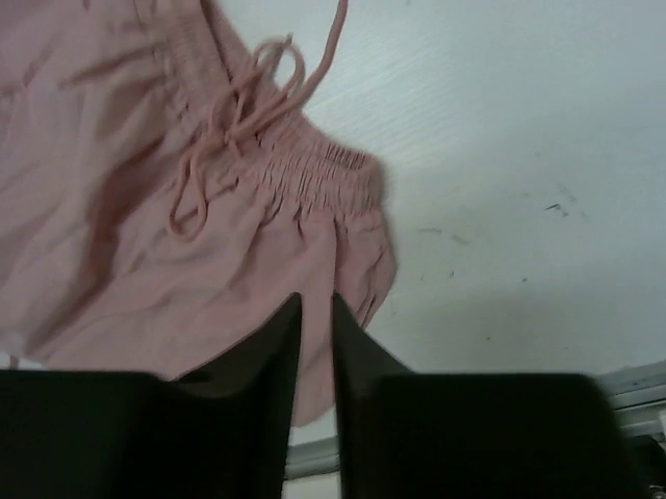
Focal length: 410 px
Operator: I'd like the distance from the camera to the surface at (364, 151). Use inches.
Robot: 11.9 inches
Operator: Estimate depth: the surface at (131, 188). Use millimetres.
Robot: 333 millimetres
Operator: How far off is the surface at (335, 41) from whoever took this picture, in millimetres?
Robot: 292 millimetres
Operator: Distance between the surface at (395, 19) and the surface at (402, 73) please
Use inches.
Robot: 1.4 inches
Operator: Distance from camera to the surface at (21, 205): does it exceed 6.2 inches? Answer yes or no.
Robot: yes
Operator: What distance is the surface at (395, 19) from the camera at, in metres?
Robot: 0.281 metres
